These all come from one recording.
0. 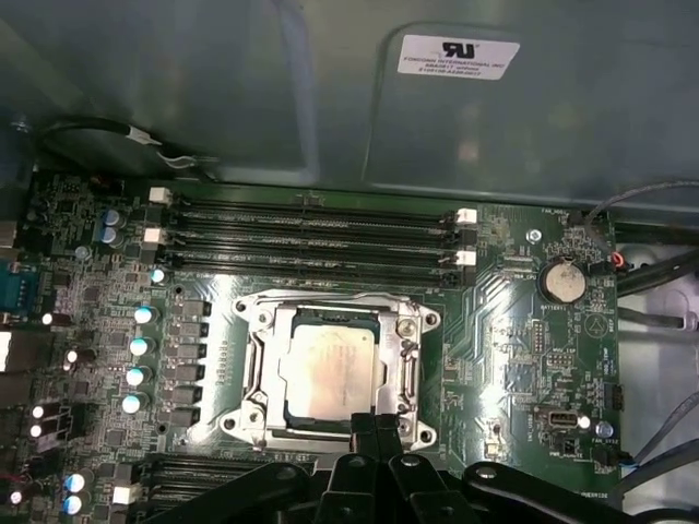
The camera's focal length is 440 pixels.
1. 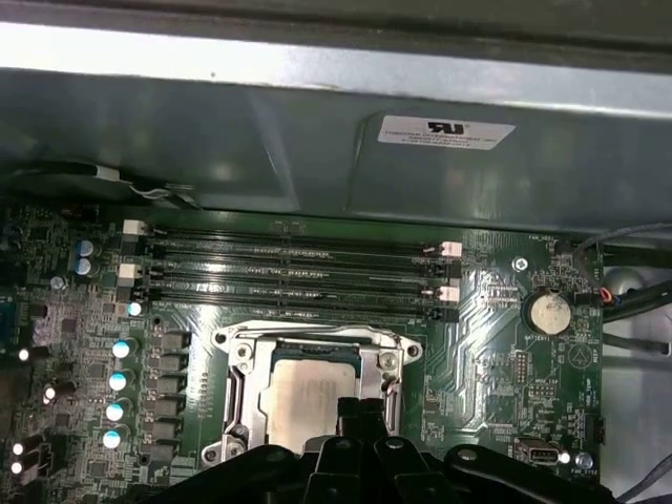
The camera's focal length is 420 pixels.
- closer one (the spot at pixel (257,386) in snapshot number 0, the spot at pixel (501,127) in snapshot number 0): spot at pixel (501,127) in snapshot number 0
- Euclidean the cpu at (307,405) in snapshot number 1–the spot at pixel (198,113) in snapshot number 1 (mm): 141
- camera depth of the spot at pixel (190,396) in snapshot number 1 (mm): 200
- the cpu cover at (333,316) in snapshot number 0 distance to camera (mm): 212
